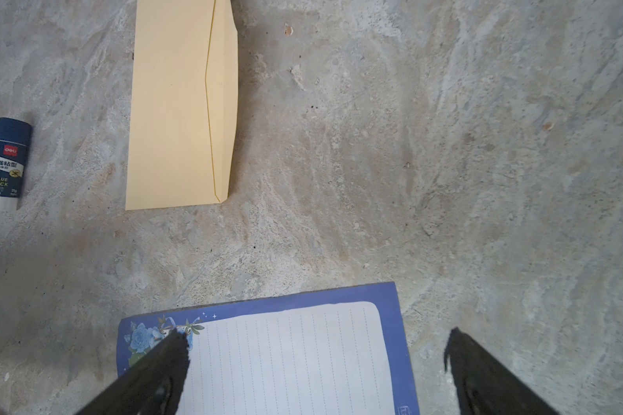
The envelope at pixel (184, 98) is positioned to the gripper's left.
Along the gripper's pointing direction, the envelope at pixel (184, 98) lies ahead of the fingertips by 0.21 m.
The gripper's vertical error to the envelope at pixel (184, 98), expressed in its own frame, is 0.05 m up.
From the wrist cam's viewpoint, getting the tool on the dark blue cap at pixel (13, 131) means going up.
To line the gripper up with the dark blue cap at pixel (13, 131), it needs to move 0.34 m left.
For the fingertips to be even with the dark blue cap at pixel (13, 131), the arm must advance 0.24 m.
